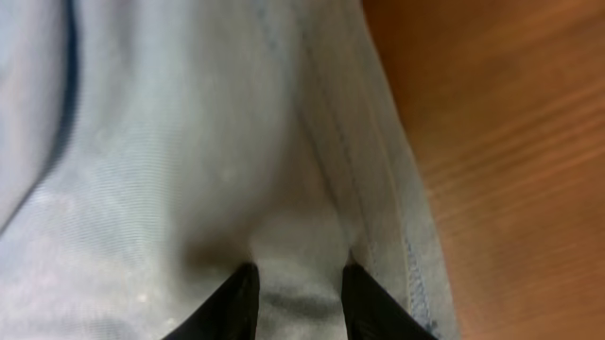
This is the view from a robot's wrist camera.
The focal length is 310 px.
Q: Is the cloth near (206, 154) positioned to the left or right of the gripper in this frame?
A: Aligning the TCP with the cloth requires a shift to the left.
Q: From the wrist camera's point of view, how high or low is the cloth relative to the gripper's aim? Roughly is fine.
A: In the tool frame, the up-or-down offset from the tool line to the cloth is 4 cm up.
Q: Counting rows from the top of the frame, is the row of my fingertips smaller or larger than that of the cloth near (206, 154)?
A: The row number is larger for the fingertips.
